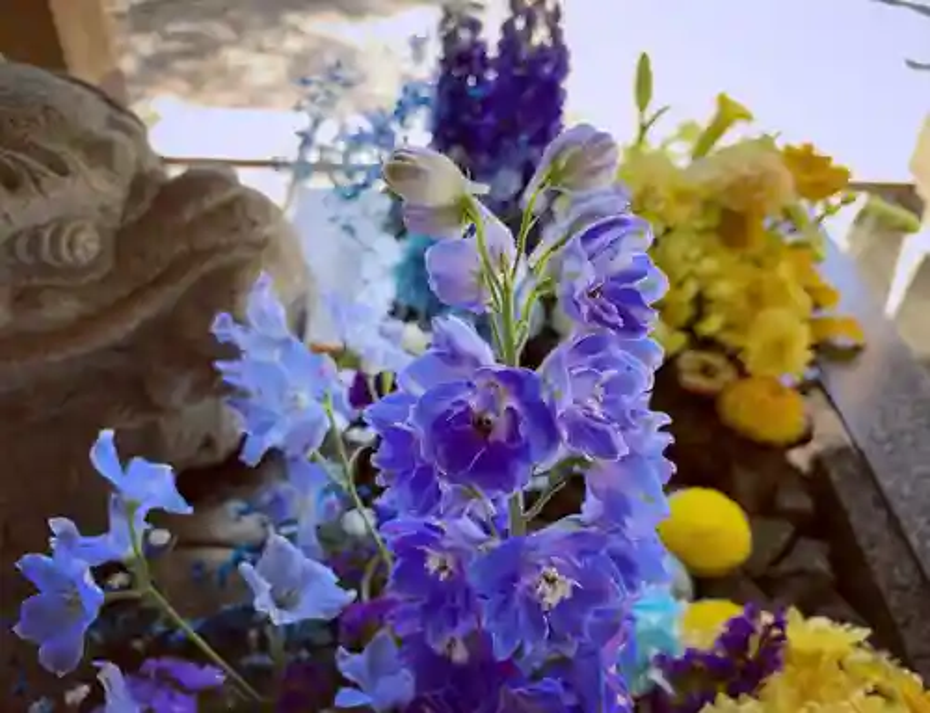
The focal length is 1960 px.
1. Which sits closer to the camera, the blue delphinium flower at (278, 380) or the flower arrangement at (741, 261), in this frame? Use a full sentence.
The blue delphinium flower at (278, 380) and the flower arrangement at (741, 261) differ in depth, and the closer of them is the blue delphinium flower.
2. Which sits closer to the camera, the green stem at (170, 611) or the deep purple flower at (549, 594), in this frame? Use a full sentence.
The green stem at (170, 611) and the deep purple flower at (549, 594) differ in depth, and the closer of them is the deep purple flower.
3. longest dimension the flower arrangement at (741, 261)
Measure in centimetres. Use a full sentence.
Physically, the flower arrangement at (741, 261) is about 28.1 centimetres in length.
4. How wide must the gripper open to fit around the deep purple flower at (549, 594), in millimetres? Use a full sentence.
For the deep purple flower at (549, 594), the width is 55 millimetres.
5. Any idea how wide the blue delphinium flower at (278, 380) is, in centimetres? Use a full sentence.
The breadth of the blue delphinium flower at (278, 380) is about 5.2 centimetres.
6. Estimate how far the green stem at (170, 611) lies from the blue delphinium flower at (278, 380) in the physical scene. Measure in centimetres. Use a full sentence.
From the blue delphinium flower at (278, 380) to the green stem at (170, 611) it is 11.8 centimetres.
